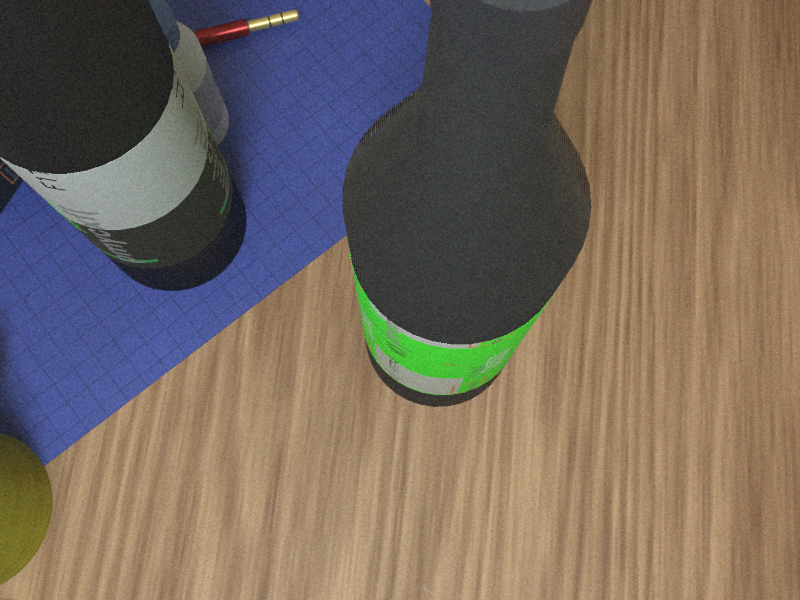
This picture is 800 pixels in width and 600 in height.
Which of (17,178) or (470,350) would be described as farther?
(17,178)

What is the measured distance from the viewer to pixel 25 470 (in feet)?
1.26

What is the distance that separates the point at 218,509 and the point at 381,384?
10.2cm

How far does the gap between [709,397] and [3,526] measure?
34.2 centimetres

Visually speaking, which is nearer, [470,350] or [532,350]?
[470,350]

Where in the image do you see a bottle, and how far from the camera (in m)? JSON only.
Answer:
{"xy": [467, 199], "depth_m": 0.201}

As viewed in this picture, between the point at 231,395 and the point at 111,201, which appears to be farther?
the point at 231,395

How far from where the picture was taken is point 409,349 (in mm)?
298

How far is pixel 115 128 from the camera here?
0.901 ft

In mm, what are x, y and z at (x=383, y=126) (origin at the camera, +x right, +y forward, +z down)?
(-5, 227, -48)

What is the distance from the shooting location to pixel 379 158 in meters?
0.22

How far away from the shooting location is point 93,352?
42.4 cm

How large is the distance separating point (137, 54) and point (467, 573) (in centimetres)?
27.7

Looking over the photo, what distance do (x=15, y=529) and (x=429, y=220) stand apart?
268 mm

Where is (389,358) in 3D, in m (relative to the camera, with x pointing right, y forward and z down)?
(-0.004, 0.341, 0.024)

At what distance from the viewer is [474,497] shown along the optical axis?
0.41 metres

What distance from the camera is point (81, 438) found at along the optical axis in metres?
0.41

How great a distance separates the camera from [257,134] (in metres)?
0.46
